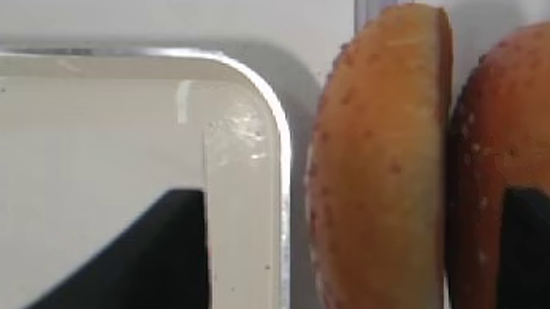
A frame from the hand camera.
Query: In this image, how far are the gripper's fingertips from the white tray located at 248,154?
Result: 137 mm
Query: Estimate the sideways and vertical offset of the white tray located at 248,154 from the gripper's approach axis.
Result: 34 mm left, 48 mm down
